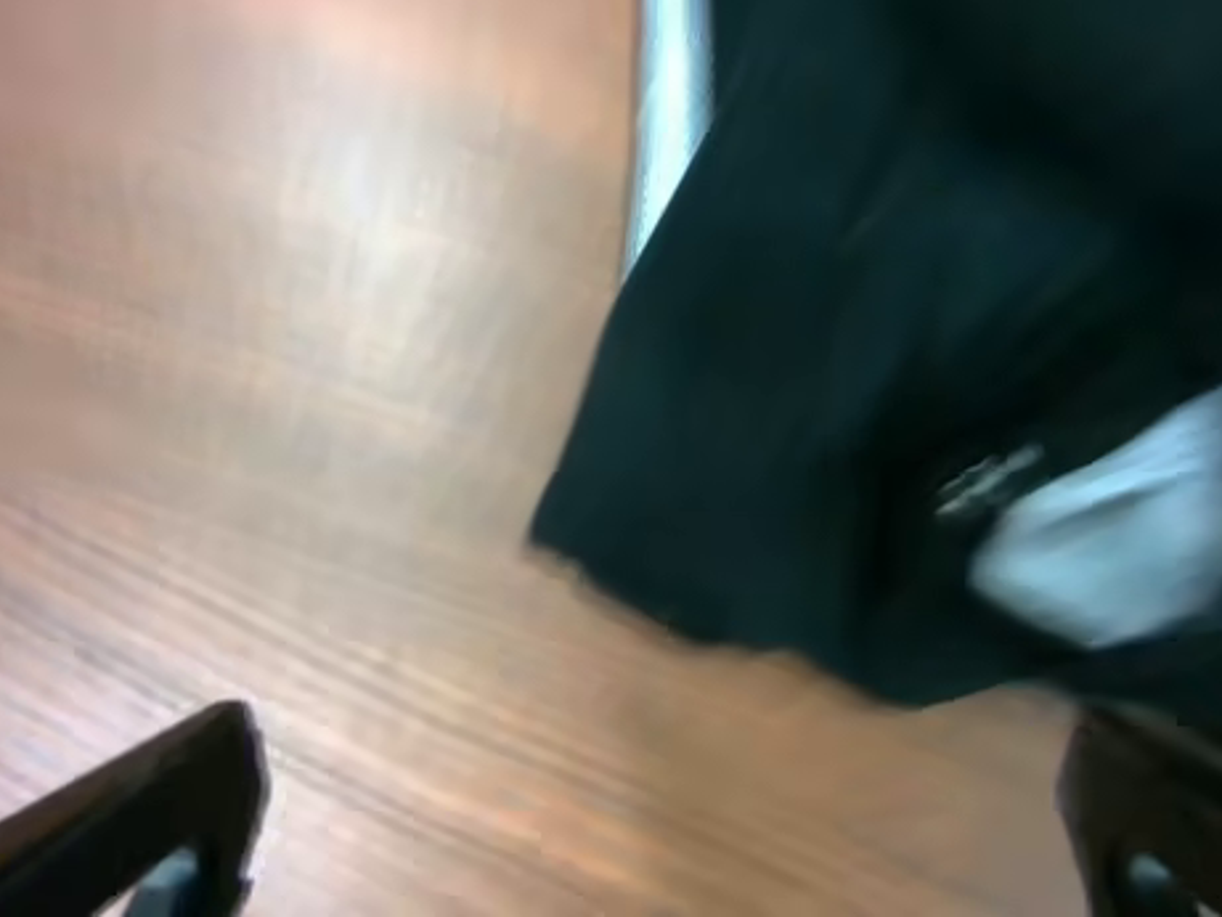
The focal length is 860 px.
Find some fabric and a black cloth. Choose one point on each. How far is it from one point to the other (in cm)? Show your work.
Fabric: at (1111, 555), depth ≈ 17.6 cm
Black cloth: at (1077, 189), depth ≈ 18.7 cm
Difference in the image plane ≈ 7.9 cm
Depth difference = 18.7 − 17.6 = 1.1 cm
Total distance = √(difference in the image plane² + depth difference²) = √(7.9² + 1.1²) = 8.0 cm
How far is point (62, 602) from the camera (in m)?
0.20
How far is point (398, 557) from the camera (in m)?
0.20
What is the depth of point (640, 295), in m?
0.19
